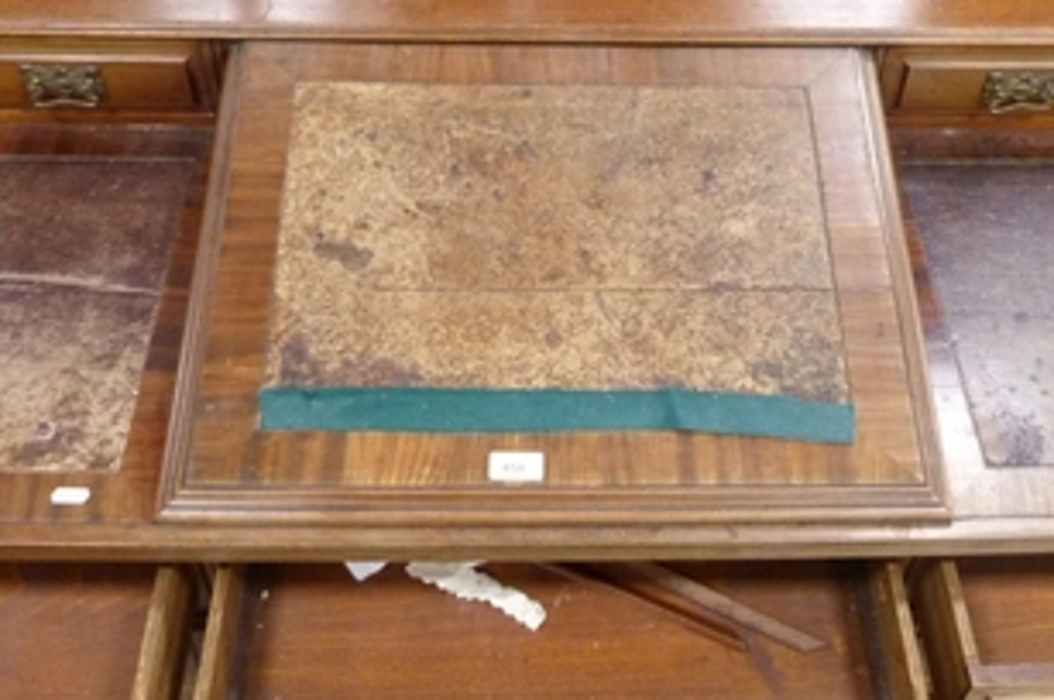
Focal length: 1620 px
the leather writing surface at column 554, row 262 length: 47 centimetres
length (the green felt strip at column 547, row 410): 48 centimetres
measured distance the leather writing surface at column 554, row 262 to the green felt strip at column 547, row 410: 14 centimetres
